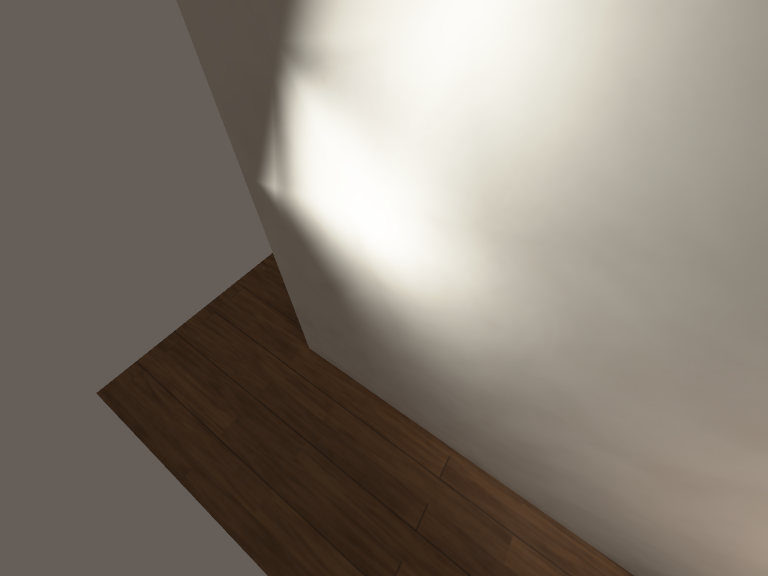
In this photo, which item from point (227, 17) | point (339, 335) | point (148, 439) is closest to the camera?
point (227, 17)

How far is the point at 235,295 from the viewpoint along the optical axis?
234.0cm

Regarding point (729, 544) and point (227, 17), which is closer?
point (227, 17)

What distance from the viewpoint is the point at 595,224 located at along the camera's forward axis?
0.463 m

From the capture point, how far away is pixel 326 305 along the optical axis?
1350mm

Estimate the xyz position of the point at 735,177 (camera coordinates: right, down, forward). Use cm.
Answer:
(41.6, -13.1, 34.3)

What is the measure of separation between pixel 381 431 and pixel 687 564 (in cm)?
135.5

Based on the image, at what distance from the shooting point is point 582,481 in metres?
1.088

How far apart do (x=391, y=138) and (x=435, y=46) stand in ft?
0.547

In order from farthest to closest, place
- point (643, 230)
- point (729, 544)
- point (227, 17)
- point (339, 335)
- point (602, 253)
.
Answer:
point (339, 335)
point (729, 544)
point (227, 17)
point (602, 253)
point (643, 230)

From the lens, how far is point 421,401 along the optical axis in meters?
1.504

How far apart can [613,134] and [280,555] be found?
2.043m

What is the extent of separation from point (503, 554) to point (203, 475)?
1.665 meters

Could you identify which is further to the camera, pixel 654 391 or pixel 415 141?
pixel 654 391

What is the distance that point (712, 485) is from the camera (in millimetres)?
712

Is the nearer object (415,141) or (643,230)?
(643,230)

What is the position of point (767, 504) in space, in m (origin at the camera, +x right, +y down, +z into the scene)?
(0.866, 0.489, 0.654)

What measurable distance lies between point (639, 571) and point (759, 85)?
208.1 cm

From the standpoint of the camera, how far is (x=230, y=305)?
228.3 cm

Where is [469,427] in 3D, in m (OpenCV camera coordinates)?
(0.404, 0.660, 1.369)

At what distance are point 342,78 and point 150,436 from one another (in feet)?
7.163

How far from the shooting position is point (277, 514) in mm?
1540

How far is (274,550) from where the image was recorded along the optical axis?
1.457 metres
